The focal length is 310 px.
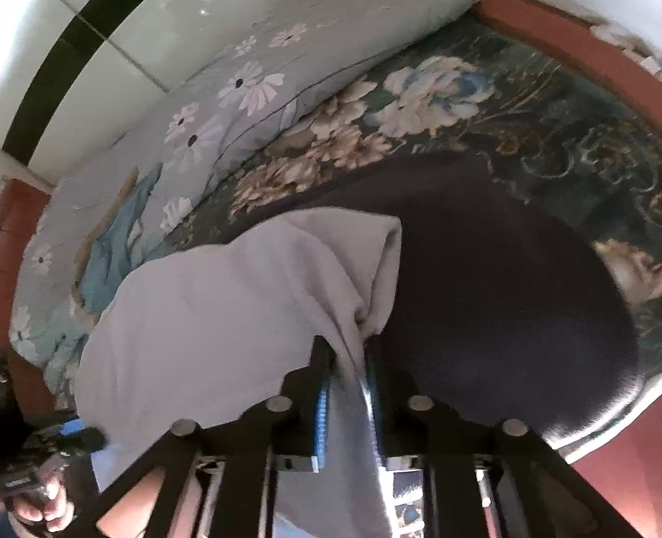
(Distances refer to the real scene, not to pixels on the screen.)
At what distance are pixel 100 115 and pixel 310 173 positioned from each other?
1831 mm

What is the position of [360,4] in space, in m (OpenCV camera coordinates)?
(0.060, -0.623, 0.530)

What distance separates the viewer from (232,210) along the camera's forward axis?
53.9cm

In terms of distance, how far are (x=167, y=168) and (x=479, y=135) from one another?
66.6cm

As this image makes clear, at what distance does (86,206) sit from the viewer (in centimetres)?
110.3

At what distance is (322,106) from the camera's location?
1.686ft

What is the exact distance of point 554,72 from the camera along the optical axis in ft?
0.952

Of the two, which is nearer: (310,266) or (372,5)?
(310,266)

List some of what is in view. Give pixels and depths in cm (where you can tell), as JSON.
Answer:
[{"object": "dark cloth", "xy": [498, 302]}, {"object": "floral bed", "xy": [447, 120], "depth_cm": 36.4}]

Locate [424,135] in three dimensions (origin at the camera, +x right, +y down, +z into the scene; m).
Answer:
(0.124, -0.179, 0.377)

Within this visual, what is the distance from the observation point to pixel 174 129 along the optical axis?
0.868 m

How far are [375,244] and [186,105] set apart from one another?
1.106 m

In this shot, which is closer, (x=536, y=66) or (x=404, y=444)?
(x=404, y=444)

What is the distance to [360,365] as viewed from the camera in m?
0.113

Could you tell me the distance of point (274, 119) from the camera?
513 millimetres

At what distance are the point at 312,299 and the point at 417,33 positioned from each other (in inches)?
21.69

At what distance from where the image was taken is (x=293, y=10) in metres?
0.836

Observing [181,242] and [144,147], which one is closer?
[181,242]
